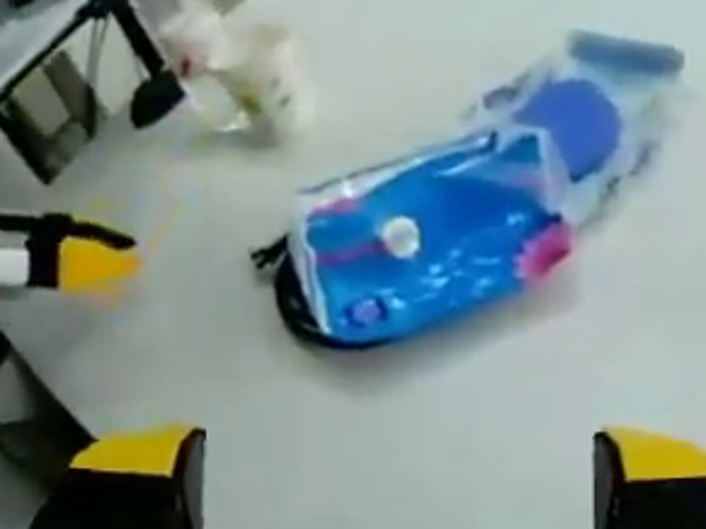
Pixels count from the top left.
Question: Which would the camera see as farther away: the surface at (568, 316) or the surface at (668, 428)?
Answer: The surface at (568, 316).

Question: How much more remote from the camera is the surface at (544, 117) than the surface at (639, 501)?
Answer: 23.6 centimetres.

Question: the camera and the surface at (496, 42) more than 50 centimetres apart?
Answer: No.

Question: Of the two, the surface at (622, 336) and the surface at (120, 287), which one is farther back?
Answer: The surface at (120, 287).

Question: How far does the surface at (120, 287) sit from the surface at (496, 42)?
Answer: 37.1 centimetres.

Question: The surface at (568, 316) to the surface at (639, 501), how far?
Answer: 17.2 centimetres.

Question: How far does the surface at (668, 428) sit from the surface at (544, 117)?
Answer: 21.1 centimetres.

